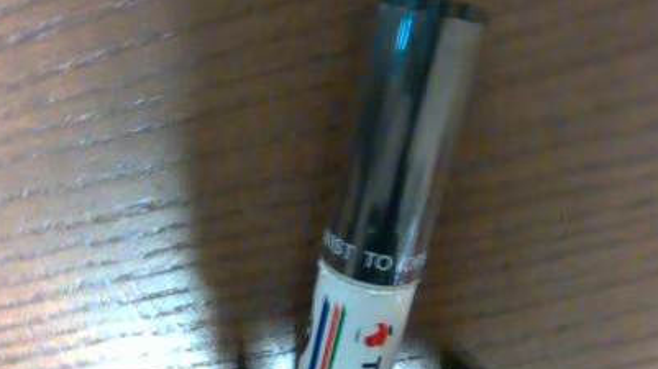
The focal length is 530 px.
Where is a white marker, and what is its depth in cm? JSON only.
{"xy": [430, 27], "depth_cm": 6.6}
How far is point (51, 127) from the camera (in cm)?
8.3
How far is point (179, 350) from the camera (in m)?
0.096
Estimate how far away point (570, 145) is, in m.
0.082
